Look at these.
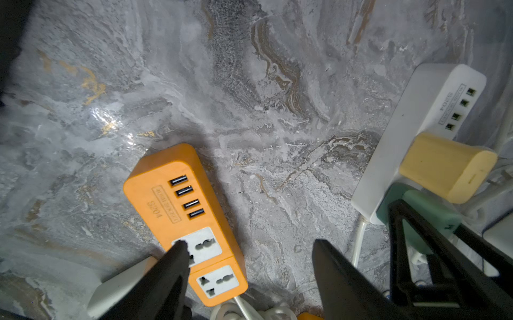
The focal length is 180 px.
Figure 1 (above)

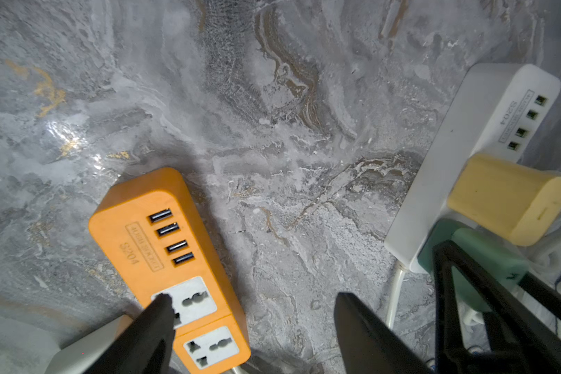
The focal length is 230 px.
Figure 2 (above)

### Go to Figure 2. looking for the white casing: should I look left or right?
right

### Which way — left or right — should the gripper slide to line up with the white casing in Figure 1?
right

